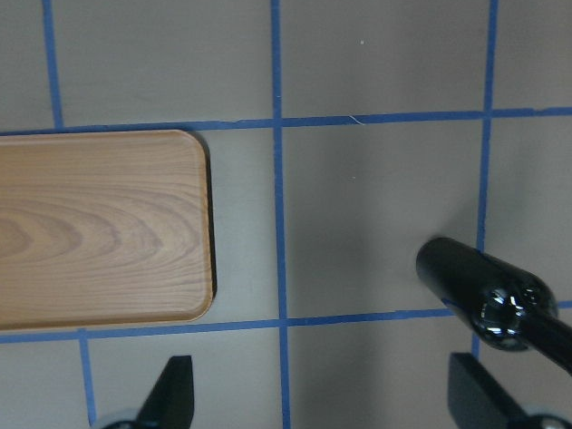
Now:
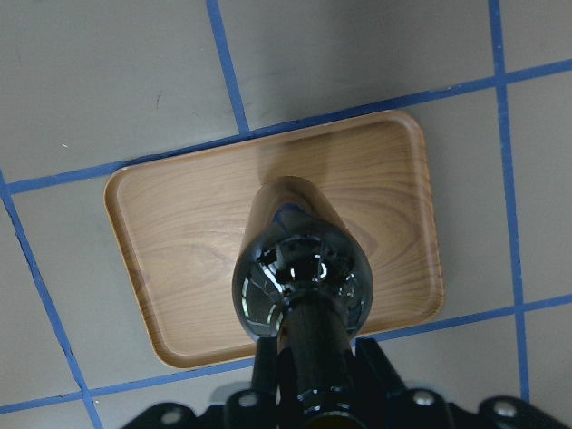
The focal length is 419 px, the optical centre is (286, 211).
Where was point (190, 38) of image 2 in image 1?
[25, 43]
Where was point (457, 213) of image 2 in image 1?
[234, 228]
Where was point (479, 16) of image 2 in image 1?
[261, 71]
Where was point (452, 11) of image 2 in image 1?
[240, 62]
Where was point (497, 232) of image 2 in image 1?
[267, 251]
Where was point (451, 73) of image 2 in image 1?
[236, 110]
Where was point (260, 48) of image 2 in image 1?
[81, 61]
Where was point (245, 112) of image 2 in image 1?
[61, 111]
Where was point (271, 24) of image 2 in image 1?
[92, 45]
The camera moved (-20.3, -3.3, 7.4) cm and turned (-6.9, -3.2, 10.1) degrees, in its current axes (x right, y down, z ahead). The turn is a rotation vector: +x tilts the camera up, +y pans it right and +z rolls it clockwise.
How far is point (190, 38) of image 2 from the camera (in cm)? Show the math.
Match in image 1: (25, 43)
Lens distortion: small
With the camera's turn undone = (25, 43) rotated by (6.9, 3.2, -10.1) degrees = (15, 37)
Disparity in x = 15 − 190 = -175 px
Pixels from centre = 15 − 286 = -271 px
Depth = (focal length × move right − pixels from centre × move ahead) / disparity = (419 × (-20.3) − (-271) × 7.4) / (-175) = (-8505.7 − (-2005.4)) / (-175) = -6500.3 / (-175) = 37.1 cm
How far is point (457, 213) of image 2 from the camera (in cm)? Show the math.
Match in image 1: (234, 228)
Lens distortion: small
With the camera's turn undone = (234, 228) rotated by (6.9, 3.2, -10.1) degrees = (257, 185)
Disparity in x = 257 − 457 = -200 px
Pixels from centre = 257 − 286 = -29 px
Depth = (focal length × move right − pixels from centre × move ahead) / disparity = (419 × (-20.3) − (-29) × 7.4) / (-200) = (-8505.7 − (-214.6)) / (-200) = -8291.1 / (-200) = 41.5 cm
